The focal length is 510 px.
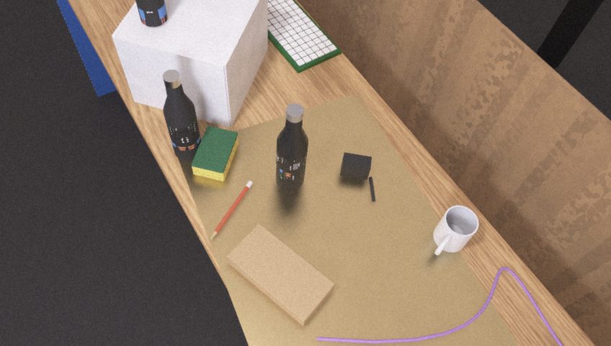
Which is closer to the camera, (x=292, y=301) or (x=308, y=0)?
(x=292, y=301)

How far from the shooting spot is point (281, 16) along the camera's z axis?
1305mm

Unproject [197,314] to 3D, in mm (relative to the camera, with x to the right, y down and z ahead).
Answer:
(-343, 451, 1623)

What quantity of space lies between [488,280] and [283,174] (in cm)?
44.8

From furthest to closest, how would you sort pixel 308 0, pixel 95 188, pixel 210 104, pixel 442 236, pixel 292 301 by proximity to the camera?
1. pixel 95 188
2. pixel 308 0
3. pixel 210 104
4. pixel 442 236
5. pixel 292 301

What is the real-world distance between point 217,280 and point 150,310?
8.93 inches

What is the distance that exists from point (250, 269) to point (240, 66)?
42.5 cm

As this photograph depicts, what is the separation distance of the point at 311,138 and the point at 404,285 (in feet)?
1.24

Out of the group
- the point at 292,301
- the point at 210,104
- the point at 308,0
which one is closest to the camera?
the point at 292,301

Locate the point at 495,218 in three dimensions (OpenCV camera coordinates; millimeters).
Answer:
(469, 113, 1258)

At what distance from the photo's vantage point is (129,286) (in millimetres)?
1656

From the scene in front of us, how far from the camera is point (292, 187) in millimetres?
1044

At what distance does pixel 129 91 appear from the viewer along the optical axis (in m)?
1.17

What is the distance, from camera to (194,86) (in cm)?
104.5

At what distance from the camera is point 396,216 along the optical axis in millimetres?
1042

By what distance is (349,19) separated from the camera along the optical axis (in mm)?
1449

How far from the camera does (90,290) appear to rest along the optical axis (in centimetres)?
164.1

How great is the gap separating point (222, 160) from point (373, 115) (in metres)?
0.37

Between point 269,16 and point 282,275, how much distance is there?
70.1 centimetres

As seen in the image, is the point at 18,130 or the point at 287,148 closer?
the point at 287,148

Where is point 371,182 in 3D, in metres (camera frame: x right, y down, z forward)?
(0.139, 0.019, 1.073)

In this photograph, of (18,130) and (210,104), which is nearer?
(210,104)

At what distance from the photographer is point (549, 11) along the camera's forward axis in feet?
8.23
